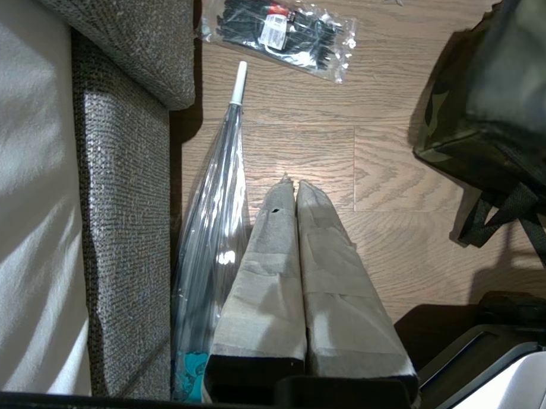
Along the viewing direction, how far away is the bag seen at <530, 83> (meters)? approximately 0.421m
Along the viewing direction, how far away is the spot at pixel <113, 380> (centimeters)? approximately 29.9cm
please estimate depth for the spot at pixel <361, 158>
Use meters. approximately 0.601m
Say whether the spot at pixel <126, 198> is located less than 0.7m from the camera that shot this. yep
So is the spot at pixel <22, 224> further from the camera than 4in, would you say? yep
